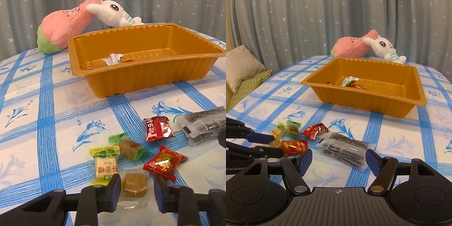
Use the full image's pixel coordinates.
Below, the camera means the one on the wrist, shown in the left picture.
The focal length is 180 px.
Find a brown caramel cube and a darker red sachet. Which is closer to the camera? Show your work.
Brown caramel cube: pixel (134, 184), depth ≈ 15.9 cm
Darker red sachet: pixel (158, 129), depth ≈ 20.6 cm
Compare the depths: 15.9 < 20.6
Answer: brown caramel cube
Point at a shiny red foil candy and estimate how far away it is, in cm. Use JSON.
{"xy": [164, 163], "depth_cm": 17.0}
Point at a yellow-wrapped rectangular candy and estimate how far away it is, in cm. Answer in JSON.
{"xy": [105, 164], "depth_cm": 17.2}
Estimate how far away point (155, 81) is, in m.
0.29
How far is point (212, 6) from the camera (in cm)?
84.3
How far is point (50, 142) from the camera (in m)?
0.21
